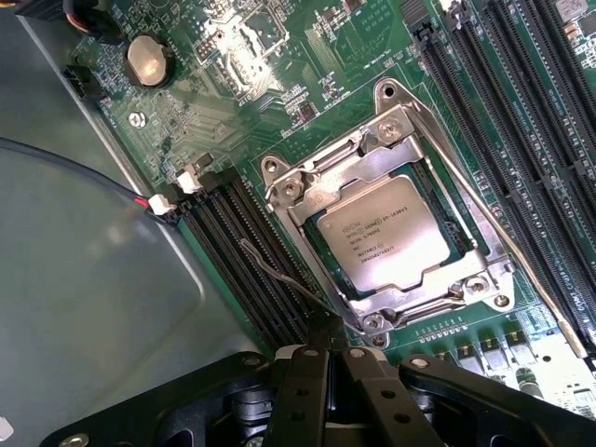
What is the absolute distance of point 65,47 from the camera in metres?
0.174

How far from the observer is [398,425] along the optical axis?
0.234 feet

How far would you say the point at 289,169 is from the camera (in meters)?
0.158

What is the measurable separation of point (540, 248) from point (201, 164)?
0.472 ft

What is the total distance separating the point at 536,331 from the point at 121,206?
189 mm

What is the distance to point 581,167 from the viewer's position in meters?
0.121

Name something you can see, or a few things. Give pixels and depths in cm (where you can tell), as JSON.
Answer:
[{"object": "cpu", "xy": [384, 244], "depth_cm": 14.8}, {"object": "metal load plate", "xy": [307, 191], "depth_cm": 15.2}, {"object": "thin wire retention lever", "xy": [279, 277]}]

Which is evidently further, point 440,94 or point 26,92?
point 26,92

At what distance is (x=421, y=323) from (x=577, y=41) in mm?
118

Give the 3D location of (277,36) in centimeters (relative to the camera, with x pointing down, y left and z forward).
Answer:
(-7.5, 0.8, 14.2)

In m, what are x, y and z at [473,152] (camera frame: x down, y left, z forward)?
(-0.027, -0.064, 0.132)

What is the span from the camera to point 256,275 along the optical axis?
180 mm

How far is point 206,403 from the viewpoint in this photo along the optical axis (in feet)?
0.290

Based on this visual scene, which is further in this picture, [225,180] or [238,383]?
[225,180]

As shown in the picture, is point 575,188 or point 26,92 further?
point 26,92

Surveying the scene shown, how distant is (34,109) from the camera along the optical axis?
154 mm

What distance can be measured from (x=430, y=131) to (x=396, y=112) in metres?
0.015

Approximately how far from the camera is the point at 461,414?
0.088 m
